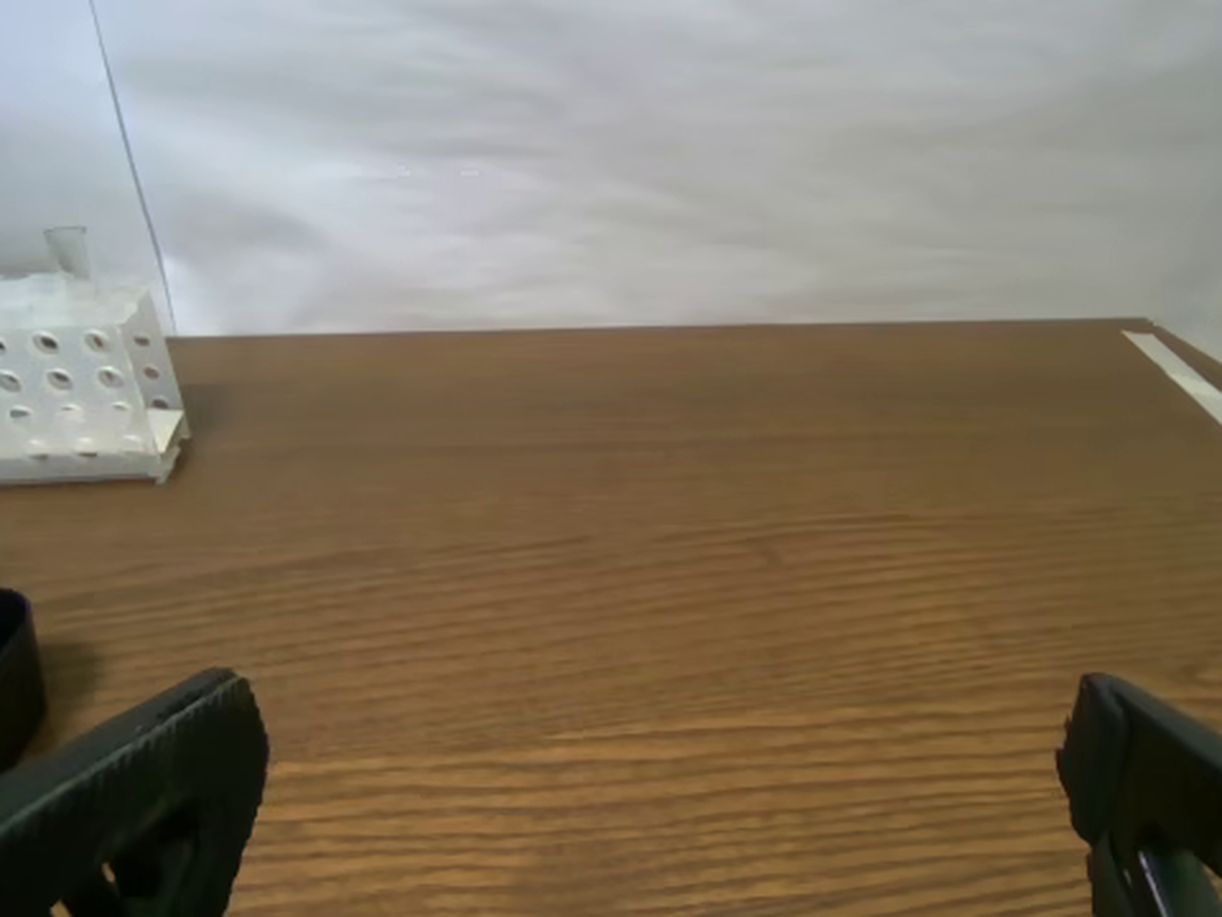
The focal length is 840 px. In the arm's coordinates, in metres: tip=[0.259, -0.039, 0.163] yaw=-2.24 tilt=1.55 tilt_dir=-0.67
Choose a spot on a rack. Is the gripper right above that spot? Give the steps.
Rack: pixel (3, 383)
Where the gripper would land: below the image
Error right in the image ≈ -0.309 m
Error up in the image ≈ 0.277 m
Image right, in the arm's axes = (cos(yaw), sin(yaw)) = (cos(-2.24), sin(-2.24)) = (-0.620, -0.784)
Image up, in the arm's axes = (-sin(yaw), cos(yaw)) = (0.784, -0.620)
Move = error right × image right + error up × image up = -0.309 × (-0.620, -0.784) + 0.277 × (0.784, -0.620) = (0.409, 0.071) m
New position = tip + move = (0.259, -0.039) + (0.409, 0.071) = (0.668, 0.032) m
Distance to move = √(0.409² + 0.071²) = 0.415 m
Lined up (within 0.02 m)? 0.415 ≥ 0.02, so no
